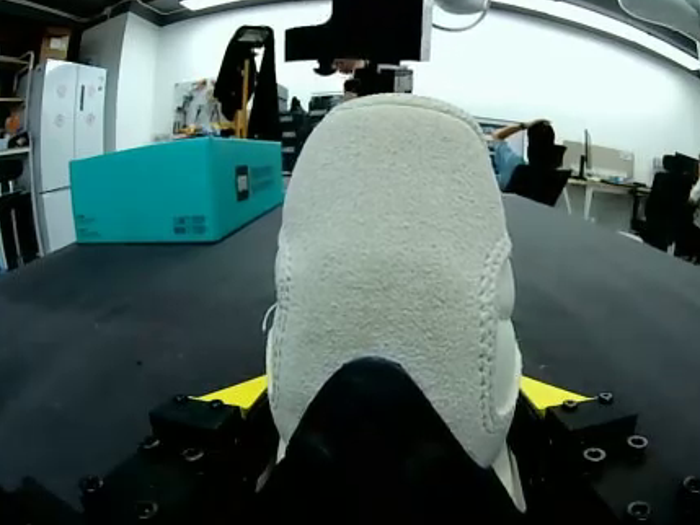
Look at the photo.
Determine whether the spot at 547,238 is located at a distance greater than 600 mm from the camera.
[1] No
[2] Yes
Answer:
[1]
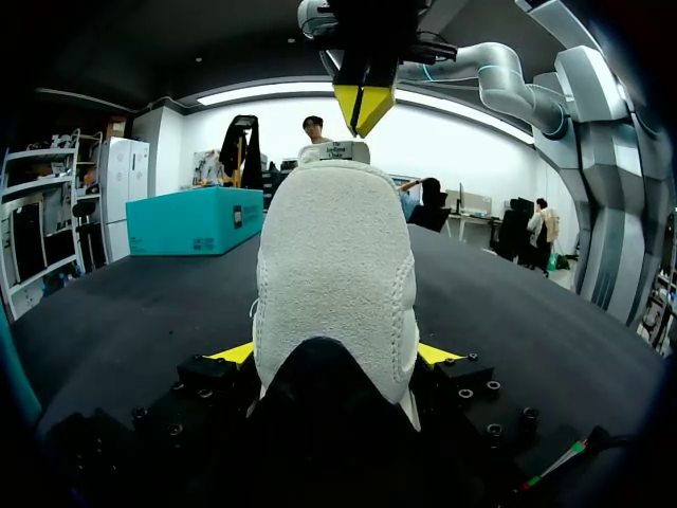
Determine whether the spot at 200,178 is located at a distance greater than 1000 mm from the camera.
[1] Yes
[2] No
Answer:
[1]
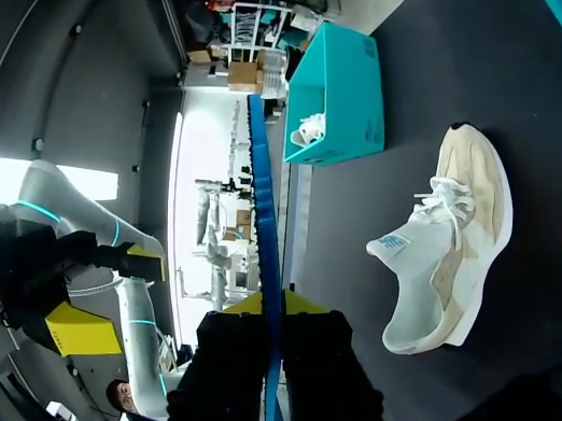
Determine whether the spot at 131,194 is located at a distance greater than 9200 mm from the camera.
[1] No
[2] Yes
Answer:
[1]
